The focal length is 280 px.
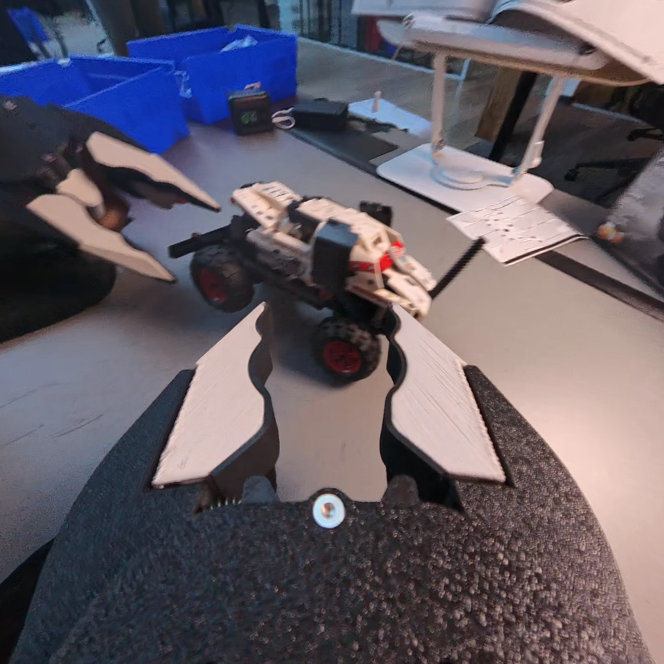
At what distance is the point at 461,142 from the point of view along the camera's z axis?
2165 mm

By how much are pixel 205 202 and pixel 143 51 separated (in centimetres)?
64.0

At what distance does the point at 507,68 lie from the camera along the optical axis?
6.058 feet

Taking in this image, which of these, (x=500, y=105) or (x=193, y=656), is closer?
(x=193, y=656)

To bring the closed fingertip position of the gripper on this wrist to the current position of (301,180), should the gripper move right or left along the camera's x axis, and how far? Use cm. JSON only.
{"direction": "left", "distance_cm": 4.8}

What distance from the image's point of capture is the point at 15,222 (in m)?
0.201

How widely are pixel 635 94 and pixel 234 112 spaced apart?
2.188 metres

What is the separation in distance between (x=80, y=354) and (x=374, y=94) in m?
3.781

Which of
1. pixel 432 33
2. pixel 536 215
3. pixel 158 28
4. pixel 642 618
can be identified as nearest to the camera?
pixel 642 618

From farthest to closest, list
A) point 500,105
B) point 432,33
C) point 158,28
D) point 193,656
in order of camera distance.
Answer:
point 158,28, point 500,105, point 432,33, point 193,656

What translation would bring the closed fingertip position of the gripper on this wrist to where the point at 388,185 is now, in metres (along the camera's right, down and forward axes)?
(0.087, -0.211, 0.275)

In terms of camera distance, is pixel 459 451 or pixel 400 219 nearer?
pixel 459 451

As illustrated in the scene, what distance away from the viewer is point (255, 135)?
1.779 ft

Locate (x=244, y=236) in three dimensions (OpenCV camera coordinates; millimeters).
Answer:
(-67, -74, 214)

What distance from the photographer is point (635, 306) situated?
0.920ft

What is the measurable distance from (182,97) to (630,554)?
0.854 meters

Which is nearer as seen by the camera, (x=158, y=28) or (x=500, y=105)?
(x=500, y=105)

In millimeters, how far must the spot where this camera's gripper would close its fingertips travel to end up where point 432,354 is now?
69

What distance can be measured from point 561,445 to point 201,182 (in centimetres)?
54.0

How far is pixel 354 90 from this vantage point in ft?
9.897

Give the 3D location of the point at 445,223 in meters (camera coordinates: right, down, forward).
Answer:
(0.151, -0.144, 0.368)

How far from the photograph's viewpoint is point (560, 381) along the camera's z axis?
0.232 metres

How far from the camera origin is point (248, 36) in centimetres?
63.7

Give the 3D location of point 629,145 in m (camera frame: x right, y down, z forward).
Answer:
(2.312, -1.452, 2.164)

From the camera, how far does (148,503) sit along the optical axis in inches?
2.22

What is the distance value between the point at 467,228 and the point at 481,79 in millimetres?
4305

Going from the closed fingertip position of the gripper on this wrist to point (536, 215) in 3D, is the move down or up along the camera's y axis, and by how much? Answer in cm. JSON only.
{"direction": "up", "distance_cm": 14.4}
